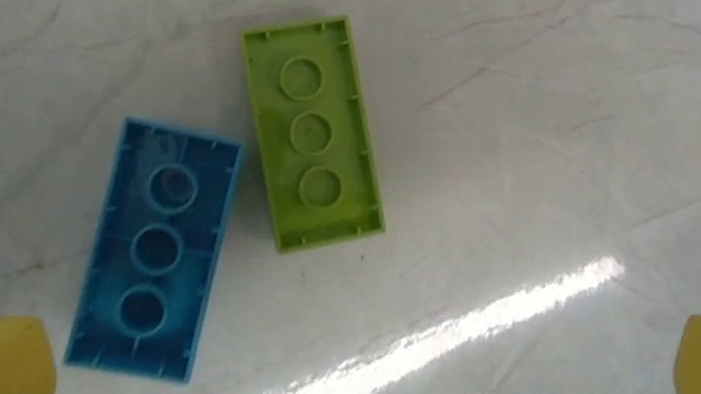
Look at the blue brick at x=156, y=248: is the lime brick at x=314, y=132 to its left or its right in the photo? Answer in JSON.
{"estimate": "right"}
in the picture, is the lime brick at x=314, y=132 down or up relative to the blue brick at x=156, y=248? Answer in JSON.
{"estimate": "up"}
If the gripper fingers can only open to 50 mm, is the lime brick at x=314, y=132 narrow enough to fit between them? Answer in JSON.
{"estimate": true}
